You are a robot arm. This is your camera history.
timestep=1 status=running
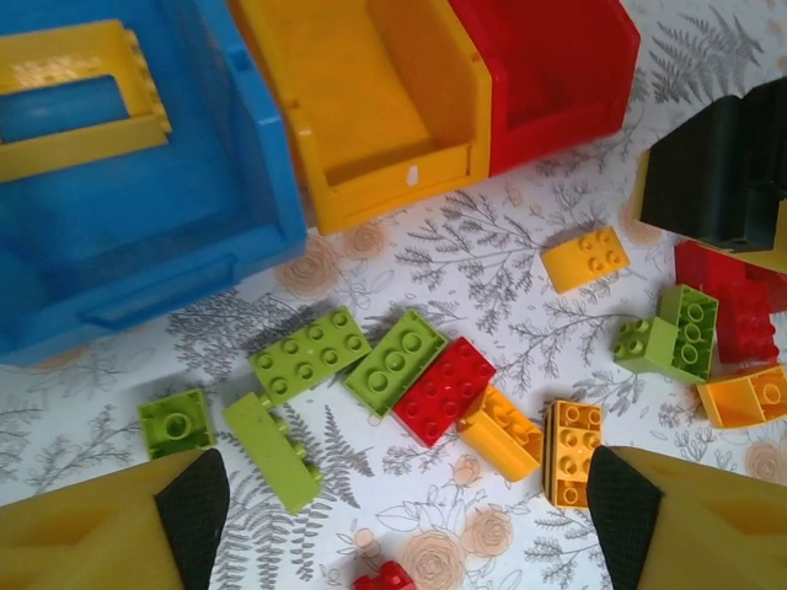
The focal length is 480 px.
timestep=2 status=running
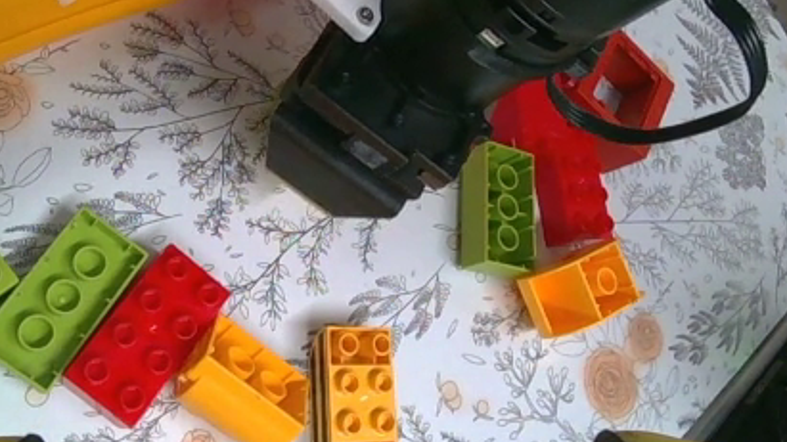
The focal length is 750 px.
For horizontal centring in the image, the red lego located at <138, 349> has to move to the right.
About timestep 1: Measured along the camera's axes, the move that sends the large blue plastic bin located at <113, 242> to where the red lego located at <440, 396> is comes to 192 mm right, 91 mm down and 5 mm forward.
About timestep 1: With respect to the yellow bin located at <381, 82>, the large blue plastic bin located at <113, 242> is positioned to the left in the frame.
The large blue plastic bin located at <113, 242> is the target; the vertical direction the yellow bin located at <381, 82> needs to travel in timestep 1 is down.
